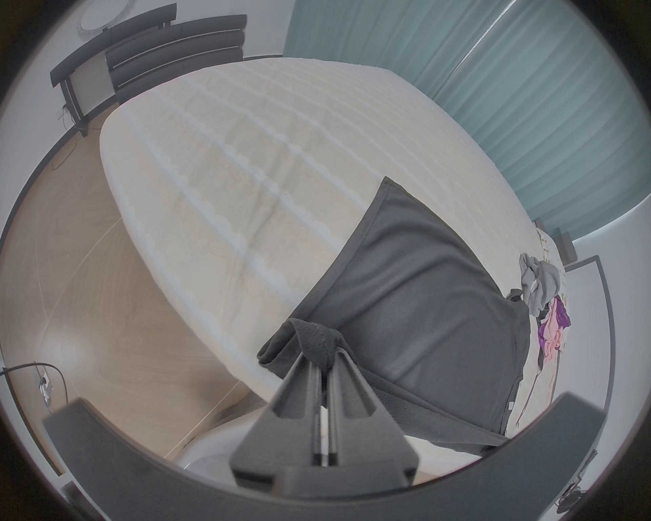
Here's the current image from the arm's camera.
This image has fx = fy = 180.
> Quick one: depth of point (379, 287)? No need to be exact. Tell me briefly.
Point (379, 287) sits 20 centimeters from the camera.
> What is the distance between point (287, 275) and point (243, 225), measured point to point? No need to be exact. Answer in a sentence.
The vector from point (287, 275) to point (243, 225) has a length of 7 centimeters.
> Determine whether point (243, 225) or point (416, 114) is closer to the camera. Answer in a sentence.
Measured from the camera, the closer of point (243, 225) and point (416, 114) is point (243, 225).
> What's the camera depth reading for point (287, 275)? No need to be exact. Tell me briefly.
Measured from the camera, point (287, 275) is 18 centimeters away.
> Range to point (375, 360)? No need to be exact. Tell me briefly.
The picture puts point (375, 360) at a depth of 17 centimeters.
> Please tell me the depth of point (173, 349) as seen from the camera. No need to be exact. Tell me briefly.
The camera sees point (173, 349) at a depth of 41 centimeters.
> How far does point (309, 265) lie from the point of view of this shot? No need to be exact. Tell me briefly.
Judging by eye, point (309, 265) is 19 centimeters from the camera.
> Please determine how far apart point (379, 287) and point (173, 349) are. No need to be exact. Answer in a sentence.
The real-world distance between point (379, 287) and point (173, 349) is approximately 63 centimeters.
